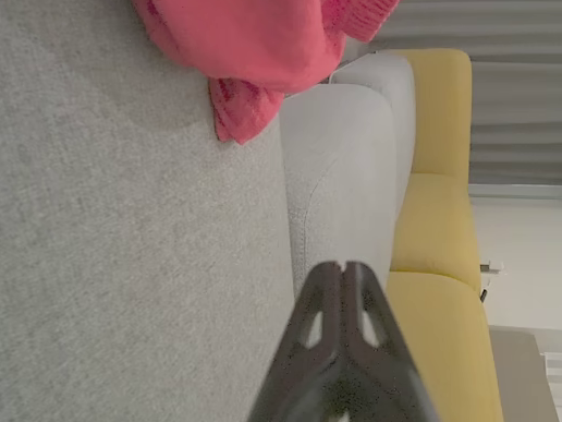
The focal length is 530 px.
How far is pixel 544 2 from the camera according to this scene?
3.228 metres

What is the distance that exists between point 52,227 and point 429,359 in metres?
1.257

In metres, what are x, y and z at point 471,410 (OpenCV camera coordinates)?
(0.417, 0.439, 1.108)

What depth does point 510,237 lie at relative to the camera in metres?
2.746

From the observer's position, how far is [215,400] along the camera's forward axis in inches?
10.40

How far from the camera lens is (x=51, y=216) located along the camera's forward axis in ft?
0.532

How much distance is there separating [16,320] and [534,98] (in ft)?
12.459

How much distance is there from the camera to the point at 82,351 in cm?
17.4

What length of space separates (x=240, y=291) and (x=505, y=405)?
5.067 feet

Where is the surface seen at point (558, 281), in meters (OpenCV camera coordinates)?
(1.235, 0.314, 2.235)

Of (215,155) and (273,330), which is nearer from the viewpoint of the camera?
(215,155)

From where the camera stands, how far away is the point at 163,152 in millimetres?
219

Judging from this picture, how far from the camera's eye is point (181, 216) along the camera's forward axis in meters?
0.232

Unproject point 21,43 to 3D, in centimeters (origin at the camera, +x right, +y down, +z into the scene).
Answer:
(-7.0, -4.5, 15.2)

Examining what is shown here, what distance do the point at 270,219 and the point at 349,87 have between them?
1.225 meters

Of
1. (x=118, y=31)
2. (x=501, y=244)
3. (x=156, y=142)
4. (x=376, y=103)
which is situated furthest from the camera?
(x=501, y=244)

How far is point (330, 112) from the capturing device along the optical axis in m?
1.106

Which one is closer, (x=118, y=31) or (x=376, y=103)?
(x=118, y=31)

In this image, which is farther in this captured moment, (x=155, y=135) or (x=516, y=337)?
(x=516, y=337)

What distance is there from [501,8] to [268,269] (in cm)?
353.8

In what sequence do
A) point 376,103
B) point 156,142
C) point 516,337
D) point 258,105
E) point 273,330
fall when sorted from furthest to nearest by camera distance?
point 516,337 → point 376,103 → point 273,330 → point 258,105 → point 156,142

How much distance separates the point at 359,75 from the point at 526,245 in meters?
1.407

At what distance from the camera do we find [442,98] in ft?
9.397
